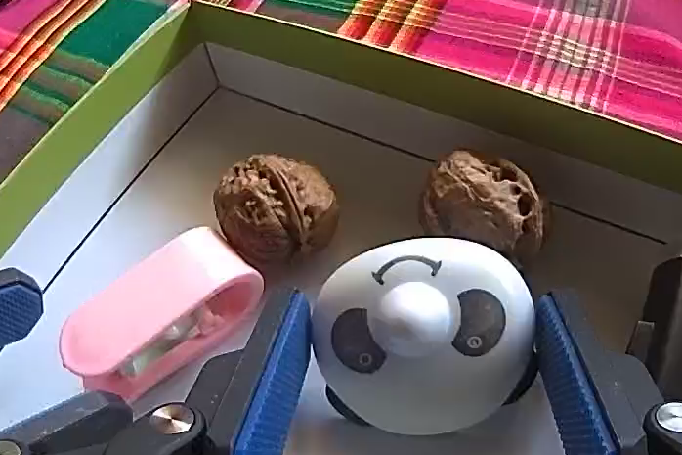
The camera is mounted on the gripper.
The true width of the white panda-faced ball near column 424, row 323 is 0.043 meters.
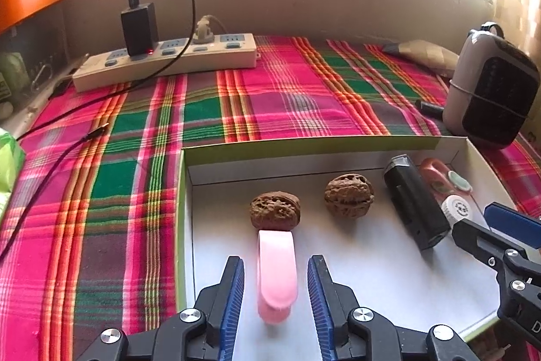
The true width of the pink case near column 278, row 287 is 0.019 meters.
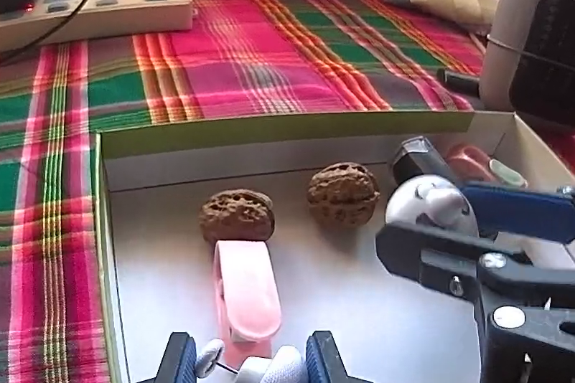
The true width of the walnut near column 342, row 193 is 0.032 meters.
